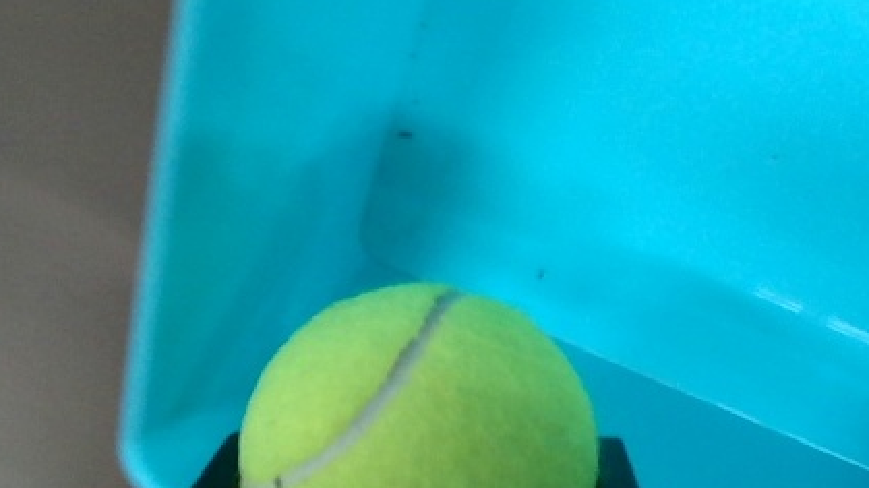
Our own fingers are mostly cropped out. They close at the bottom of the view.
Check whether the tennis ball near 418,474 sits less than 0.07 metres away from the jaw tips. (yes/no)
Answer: yes
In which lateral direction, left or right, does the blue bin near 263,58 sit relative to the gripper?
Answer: I'm going with left.
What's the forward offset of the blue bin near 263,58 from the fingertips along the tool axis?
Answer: About 9 millimetres along the axis.
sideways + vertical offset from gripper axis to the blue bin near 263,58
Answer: Move the gripper 34 millimetres to the left and 85 millimetres up.
